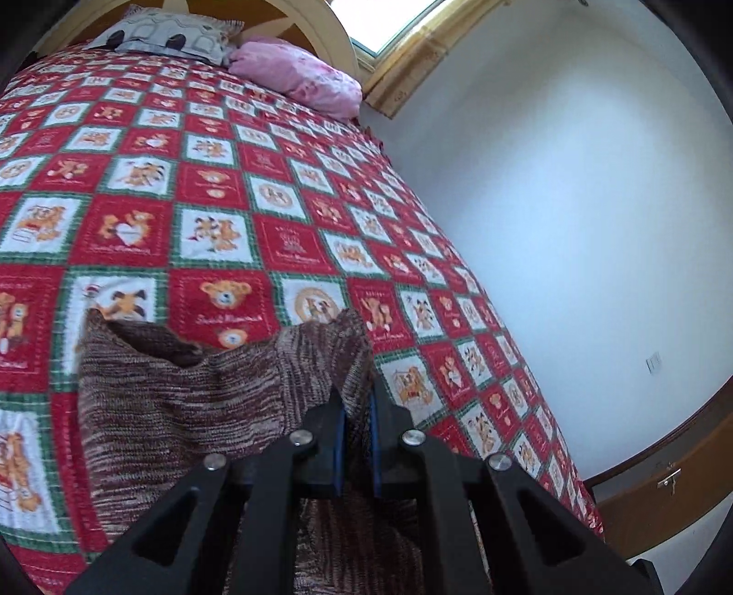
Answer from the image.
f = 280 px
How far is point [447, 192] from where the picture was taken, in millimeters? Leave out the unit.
1634
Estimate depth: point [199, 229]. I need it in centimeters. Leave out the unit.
23.6
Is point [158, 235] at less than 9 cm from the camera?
no
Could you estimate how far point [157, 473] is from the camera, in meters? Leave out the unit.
0.083
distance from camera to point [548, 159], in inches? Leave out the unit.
44.0
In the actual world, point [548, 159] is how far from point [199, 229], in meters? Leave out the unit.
1.690
